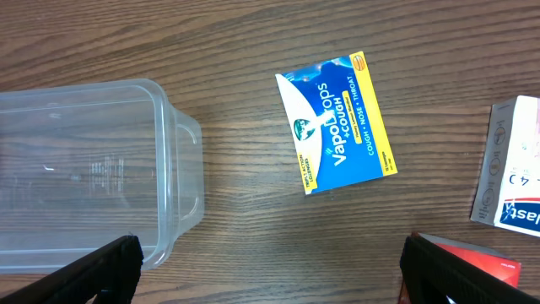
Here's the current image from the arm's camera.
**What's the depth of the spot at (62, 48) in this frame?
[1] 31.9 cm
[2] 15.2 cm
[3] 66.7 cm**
1

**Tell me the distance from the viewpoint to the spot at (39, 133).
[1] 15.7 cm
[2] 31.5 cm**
2

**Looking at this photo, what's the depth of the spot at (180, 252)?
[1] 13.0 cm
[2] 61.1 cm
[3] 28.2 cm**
3

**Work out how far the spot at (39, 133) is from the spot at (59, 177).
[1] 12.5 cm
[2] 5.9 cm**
2

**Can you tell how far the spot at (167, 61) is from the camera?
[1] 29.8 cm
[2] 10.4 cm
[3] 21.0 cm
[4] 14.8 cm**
1

